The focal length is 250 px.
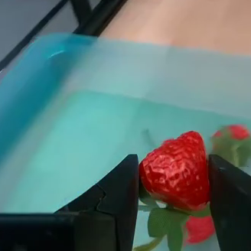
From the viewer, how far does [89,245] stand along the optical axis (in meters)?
0.045

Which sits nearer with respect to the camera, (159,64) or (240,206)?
(240,206)

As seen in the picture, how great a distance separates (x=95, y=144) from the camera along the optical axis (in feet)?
0.804

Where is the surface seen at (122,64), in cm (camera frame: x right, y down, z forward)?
(-0.2, -6.2, 25.2)

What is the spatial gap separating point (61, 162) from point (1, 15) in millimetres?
2513

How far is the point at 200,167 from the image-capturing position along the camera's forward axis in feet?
0.302

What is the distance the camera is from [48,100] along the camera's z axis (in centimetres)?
28.8

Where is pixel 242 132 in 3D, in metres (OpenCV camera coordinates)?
(0.094, 0.005, 0.189)

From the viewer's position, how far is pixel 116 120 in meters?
0.257

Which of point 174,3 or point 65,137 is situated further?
point 174,3

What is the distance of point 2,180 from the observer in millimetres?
238

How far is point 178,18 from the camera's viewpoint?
0.335 m

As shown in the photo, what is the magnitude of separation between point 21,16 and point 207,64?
2412mm

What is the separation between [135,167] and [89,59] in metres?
0.200

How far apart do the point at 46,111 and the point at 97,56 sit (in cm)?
8.3

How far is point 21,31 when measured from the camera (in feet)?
6.857
